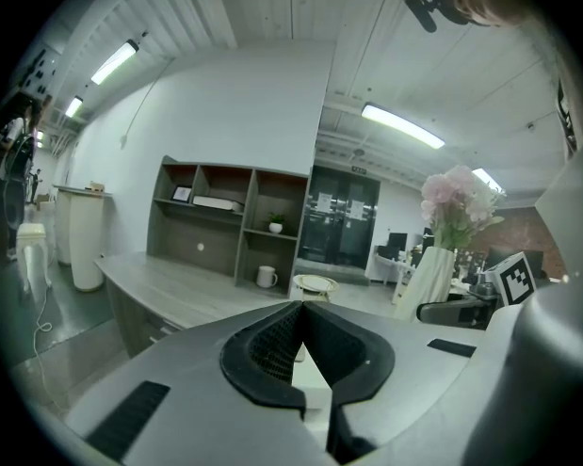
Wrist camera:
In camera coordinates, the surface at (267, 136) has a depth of 737 millimetres.
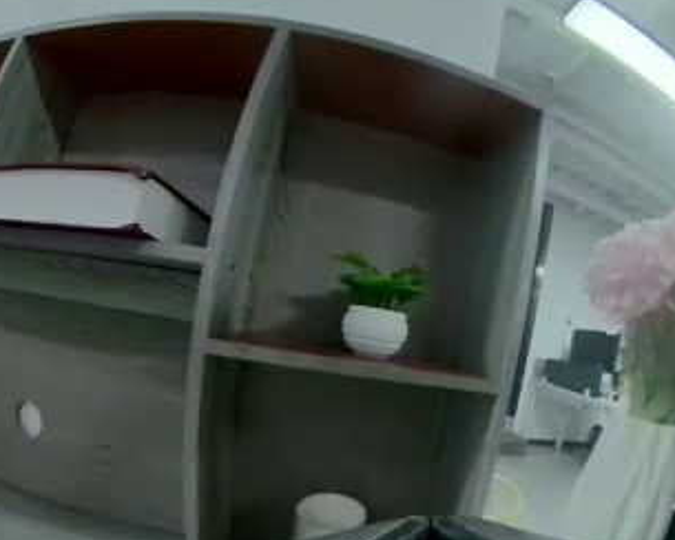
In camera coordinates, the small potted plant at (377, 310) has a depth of 305 millimetres.
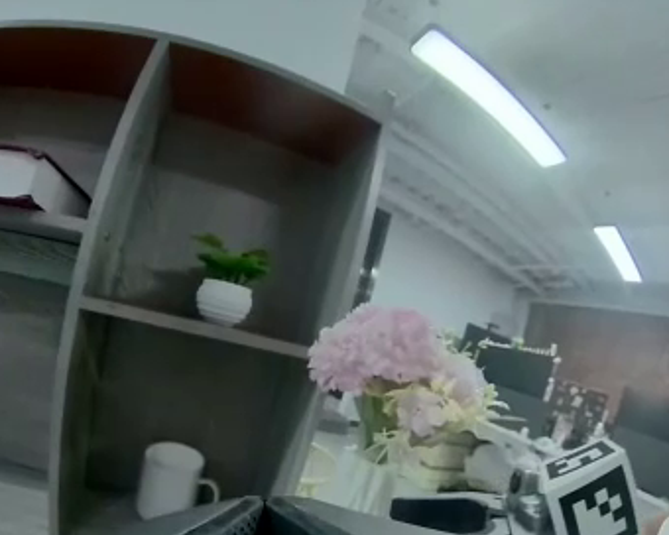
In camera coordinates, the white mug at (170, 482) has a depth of 258 millimetres.
